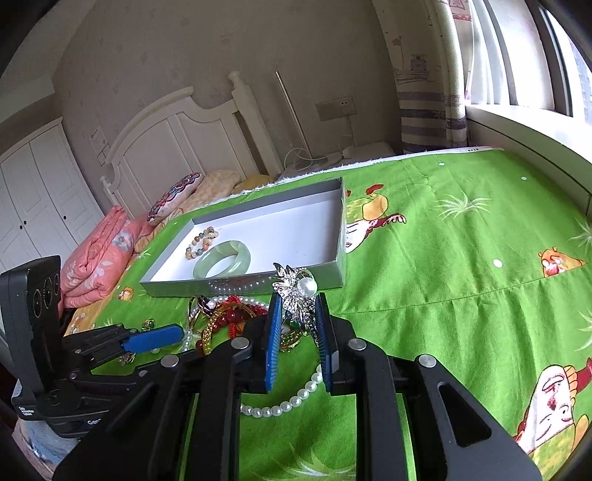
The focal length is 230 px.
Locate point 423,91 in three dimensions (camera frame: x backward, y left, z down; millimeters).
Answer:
(-512, -393, -477)

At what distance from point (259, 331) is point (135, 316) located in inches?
11.95

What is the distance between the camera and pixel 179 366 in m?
0.06

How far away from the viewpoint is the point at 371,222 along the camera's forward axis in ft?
0.83

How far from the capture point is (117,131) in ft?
3.68

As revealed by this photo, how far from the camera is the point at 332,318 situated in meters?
0.10

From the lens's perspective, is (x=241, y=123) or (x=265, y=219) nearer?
(x=265, y=219)

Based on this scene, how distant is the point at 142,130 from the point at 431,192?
1534 millimetres

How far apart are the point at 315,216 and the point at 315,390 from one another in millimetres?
218

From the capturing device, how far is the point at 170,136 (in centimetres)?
106.6

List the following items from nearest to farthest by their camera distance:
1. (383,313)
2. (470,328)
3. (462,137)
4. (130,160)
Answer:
(470,328) < (383,313) < (462,137) < (130,160)

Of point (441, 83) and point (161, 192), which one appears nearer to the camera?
point (441, 83)

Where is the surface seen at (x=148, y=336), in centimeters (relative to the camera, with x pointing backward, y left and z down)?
(-15.6, 13.0, 7.9)

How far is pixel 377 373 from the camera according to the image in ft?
0.19

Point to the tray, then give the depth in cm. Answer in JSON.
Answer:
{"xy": [340, 236], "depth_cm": 19.7}

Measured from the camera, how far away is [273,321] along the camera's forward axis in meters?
0.09

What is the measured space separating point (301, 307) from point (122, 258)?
1.23 m

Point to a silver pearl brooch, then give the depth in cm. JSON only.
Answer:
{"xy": [298, 292], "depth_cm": 12.8}

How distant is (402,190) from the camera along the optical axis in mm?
279
